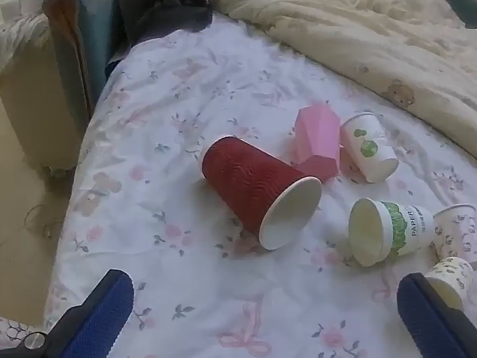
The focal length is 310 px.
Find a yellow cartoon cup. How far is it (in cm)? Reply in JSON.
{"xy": [448, 278], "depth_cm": 24.6}
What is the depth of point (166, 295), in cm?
27.2
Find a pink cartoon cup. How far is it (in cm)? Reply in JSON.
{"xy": [461, 232], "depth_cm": 30.3}
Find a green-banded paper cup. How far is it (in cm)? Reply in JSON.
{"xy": [389, 232], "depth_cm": 29.0}
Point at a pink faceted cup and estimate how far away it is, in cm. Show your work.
Pixel: (316, 141)
Edge pixels: (294, 141), (339, 142)
Span in pixels = sqrt((339 - 294)**2 + (142 - 141)**2) = 45 px
Physical span ~ 5.9 cm
Depth = focal length * physical span / span in pixels = 310 * 5.9 / 45 = 40.6 cm
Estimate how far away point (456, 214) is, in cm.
31.5
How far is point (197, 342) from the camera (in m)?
0.246
